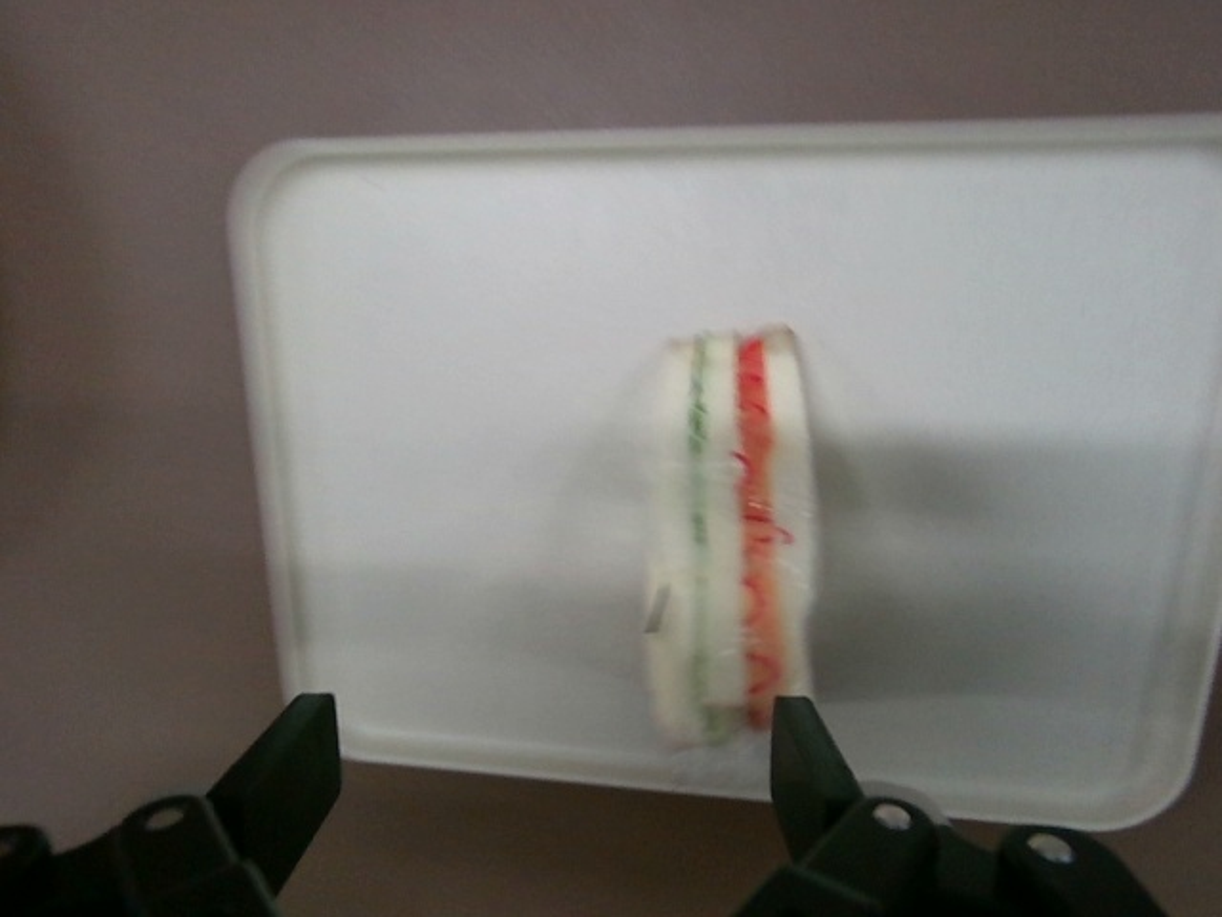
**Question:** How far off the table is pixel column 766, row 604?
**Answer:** approximately 7.1 cm

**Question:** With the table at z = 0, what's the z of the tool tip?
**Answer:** approximately 14.6 cm

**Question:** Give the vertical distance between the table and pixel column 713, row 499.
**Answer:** approximately 5.4 cm

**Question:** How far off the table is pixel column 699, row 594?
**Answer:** approximately 7.0 cm

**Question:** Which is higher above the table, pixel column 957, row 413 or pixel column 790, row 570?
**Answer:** pixel column 790, row 570

